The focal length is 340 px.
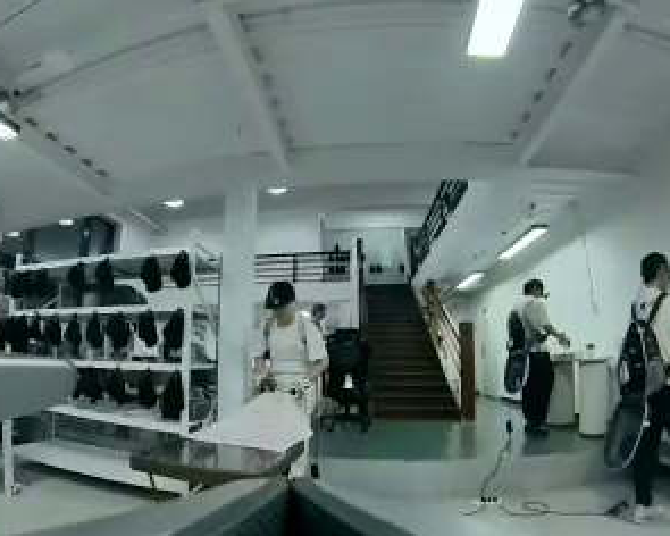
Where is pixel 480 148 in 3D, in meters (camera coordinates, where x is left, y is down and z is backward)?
(-1.219, -1.013, -2.788)

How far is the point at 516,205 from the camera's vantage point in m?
3.762

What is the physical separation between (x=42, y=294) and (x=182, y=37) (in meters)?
2.247

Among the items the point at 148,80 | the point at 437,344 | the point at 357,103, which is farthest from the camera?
the point at 437,344

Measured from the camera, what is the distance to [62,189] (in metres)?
3.076

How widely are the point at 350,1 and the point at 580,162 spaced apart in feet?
7.537

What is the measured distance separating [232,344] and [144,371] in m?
0.715

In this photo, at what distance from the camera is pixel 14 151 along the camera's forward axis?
7.539 ft

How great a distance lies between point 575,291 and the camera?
11.572 feet

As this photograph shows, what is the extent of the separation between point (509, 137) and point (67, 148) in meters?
3.767

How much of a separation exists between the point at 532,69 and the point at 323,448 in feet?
10.494

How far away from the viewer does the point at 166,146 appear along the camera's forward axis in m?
2.710

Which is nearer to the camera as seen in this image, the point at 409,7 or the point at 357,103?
the point at 409,7

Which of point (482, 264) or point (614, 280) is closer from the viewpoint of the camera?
point (614, 280)

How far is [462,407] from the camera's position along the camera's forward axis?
386.0 centimetres

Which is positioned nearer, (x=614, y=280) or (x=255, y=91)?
(x=255, y=91)

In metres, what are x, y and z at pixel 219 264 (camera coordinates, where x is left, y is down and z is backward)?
(0.947, -0.041, -2.718)

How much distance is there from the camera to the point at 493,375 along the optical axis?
14.820 feet

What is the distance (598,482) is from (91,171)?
205.28 inches

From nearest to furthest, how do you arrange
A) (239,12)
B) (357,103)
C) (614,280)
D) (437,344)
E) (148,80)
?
(239,12)
(148,80)
(357,103)
(614,280)
(437,344)

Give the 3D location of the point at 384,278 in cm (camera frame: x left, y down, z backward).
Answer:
(-73.5, 14.3, -504.4)

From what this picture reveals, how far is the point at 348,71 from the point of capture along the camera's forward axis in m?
2.094

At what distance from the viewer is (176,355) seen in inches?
87.36
